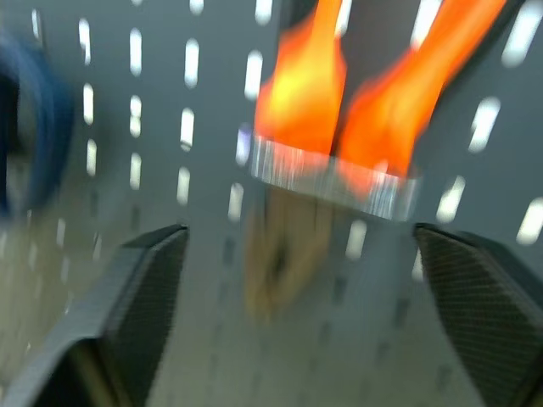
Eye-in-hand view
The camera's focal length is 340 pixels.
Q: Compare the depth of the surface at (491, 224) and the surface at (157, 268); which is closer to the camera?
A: The surface at (157, 268).
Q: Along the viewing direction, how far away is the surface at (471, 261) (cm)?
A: Roughly 7.6 centimetres.
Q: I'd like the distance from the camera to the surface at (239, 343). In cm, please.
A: Roughly 14.5 centimetres.
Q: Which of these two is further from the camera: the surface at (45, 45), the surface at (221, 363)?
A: The surface at (221, 363).
